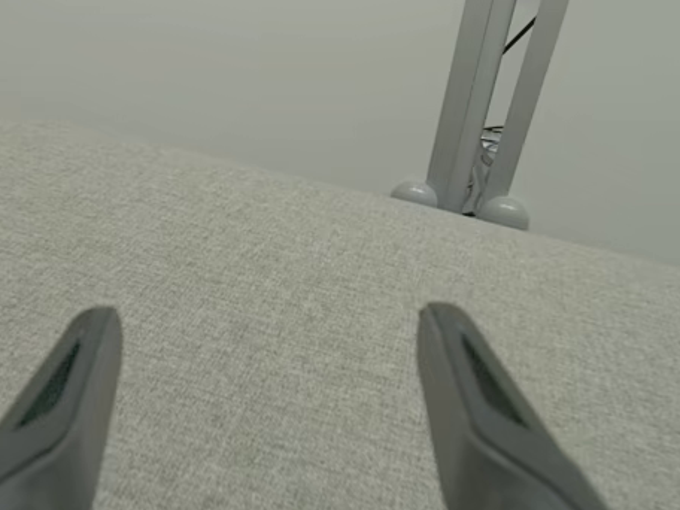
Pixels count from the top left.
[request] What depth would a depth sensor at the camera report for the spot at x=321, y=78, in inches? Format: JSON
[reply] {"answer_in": 23.3}
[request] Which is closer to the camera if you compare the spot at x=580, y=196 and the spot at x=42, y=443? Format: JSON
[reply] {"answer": "spot at x=42, y=443"}
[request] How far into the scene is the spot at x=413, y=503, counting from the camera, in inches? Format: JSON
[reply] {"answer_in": 6.5}
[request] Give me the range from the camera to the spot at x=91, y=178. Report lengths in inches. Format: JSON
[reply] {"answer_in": 11.2}
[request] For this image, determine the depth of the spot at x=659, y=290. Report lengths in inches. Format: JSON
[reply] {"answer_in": 11.3}
